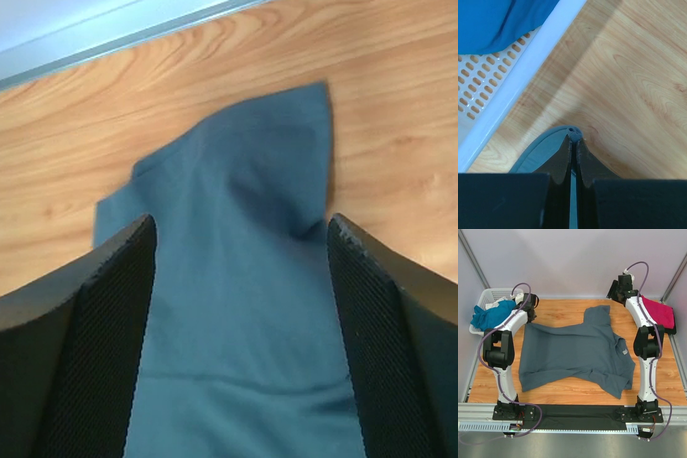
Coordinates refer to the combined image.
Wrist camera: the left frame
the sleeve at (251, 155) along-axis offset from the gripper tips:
0.11 m
